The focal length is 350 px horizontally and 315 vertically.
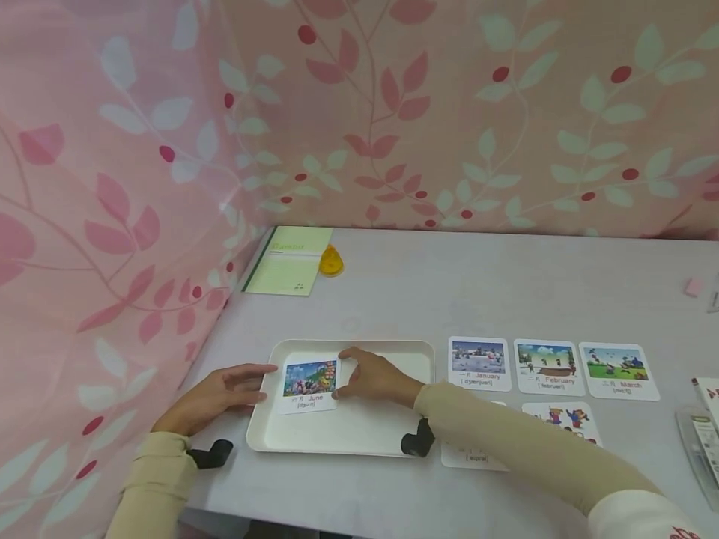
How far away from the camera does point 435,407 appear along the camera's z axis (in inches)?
15.99

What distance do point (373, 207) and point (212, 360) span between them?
0.45 meters

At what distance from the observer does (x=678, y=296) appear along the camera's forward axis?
0.56 metres

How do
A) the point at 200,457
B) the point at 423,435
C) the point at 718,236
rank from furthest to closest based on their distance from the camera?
1. the point at 718,236
2. the point at 200,457
3. the point at 423,435

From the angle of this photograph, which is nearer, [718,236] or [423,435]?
[423,435]

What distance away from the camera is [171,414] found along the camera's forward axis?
491mm

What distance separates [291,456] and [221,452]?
0.10 m

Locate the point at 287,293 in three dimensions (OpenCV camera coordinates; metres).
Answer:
(-0.142, 0.054, 0.723)

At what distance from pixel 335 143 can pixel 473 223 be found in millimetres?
340

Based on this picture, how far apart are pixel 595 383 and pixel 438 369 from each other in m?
0.24

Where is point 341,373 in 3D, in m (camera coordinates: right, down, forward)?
(-0.029, 0.194, 0.593)

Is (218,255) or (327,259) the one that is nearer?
(218,255)

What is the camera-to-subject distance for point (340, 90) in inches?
21.85

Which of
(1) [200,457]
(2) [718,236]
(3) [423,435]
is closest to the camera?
(3) [423,435]

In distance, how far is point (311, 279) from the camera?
0.74 m

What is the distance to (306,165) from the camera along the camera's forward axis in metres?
0.70

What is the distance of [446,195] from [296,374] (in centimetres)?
46.8

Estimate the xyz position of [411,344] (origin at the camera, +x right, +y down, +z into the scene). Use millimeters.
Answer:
(89, 140, 583)

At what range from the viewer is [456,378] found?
1.800 ft

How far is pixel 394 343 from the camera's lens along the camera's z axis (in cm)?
58.7

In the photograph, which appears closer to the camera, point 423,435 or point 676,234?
point 423,435

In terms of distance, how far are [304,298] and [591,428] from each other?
1.760ft

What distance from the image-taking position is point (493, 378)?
541 millimetres
